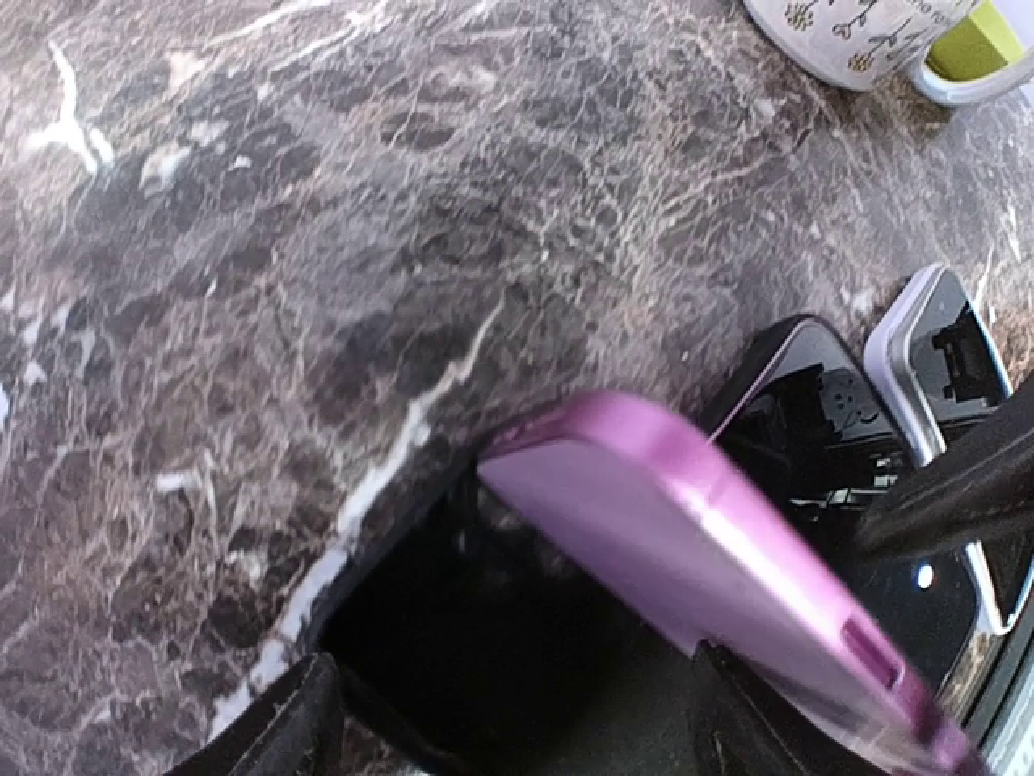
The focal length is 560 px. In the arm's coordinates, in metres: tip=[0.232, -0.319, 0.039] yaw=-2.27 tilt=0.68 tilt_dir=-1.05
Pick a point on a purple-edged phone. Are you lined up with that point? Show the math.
Purple-edged phone: at (752, 574)
Going straight down, the gripper lands at: (490, 656)
Error right in the image ≈ 0.016 m
Error up in the image ≈ 0.024 m
Image right, in the arm's axes = (cos(yaw), sin(yaw)) = (cos(-2.27), sin(-2.27)) = (-0.644, -0.765)
Image up, in the arm's axes = (-sin(yaw), cos(yaw)) = (0.765, -0.644)
Move = error right * image right + error up * image up = 0.016 * (-0.644, -0.765) + 0.024 * (0.765, -0.644) = (0.008, -0.028) m
Target = tip + move = (0.232, -0.319) + (0.008, -0.028) = (0.240, -0.347) m
Distance to move = sqrt(0.008^2 + (-0.028)^2) = 0.029 m
Lined up (within 0.02 m)? 0.029 >= 0.02, so no
